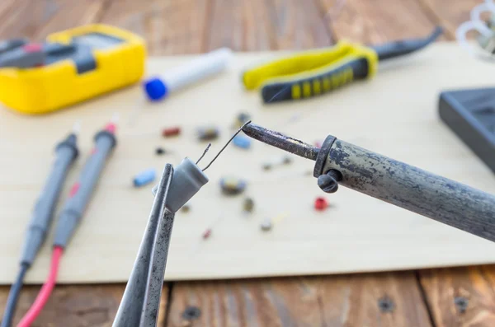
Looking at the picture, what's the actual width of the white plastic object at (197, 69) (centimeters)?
1.7cm

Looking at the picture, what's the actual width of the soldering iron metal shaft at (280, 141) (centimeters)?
0.6cm

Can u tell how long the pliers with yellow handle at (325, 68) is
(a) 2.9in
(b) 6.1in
b

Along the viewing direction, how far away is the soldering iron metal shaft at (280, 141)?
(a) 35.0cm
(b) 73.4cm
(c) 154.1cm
a

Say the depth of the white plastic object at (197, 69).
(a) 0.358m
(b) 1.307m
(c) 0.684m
c

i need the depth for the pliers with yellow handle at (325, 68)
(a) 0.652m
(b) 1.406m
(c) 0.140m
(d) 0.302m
a

